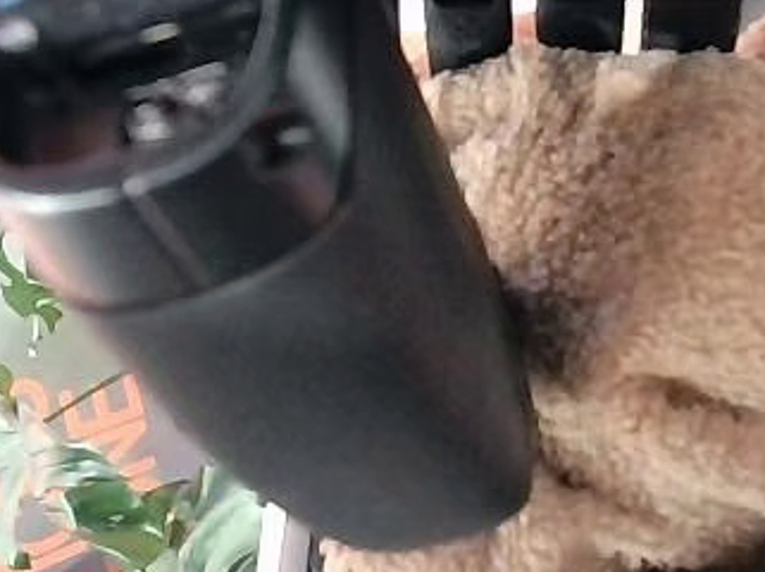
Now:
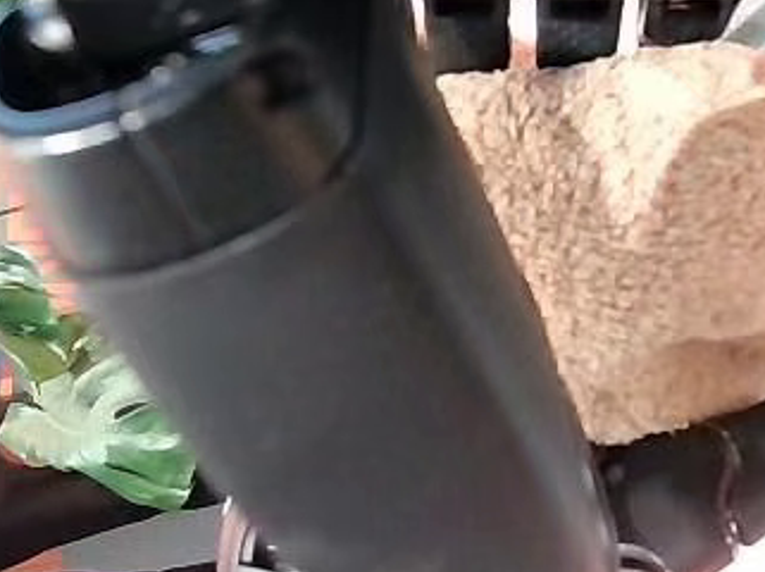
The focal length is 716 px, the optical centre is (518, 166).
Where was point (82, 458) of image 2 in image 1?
out of view
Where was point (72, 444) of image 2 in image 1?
out of view
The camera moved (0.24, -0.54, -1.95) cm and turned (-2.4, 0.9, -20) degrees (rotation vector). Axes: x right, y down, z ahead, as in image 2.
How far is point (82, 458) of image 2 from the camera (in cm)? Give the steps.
Same point in image 1: out of view, so can't triangulate
Estimated depth ~ 73.4 cm
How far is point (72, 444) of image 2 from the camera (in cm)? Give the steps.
Same point in image 1: out of view, so can't triangulate
Estimated depth ~ 73.5 cm
